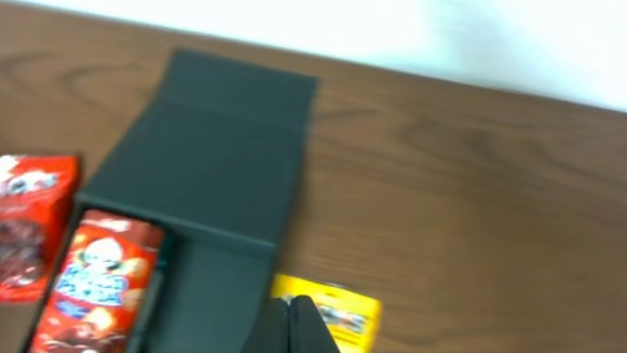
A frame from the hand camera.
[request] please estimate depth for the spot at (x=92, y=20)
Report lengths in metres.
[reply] approximately 0.536 m
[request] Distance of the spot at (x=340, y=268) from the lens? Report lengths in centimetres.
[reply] approximately 46.0 cm
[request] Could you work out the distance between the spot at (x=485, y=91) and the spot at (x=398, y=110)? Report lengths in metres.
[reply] approximately 0.125 m
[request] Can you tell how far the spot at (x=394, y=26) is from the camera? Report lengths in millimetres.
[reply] approximately 497 mm
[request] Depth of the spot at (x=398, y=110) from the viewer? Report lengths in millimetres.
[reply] approximately 535 mm
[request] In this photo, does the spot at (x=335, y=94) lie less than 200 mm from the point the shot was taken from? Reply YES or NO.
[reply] NO
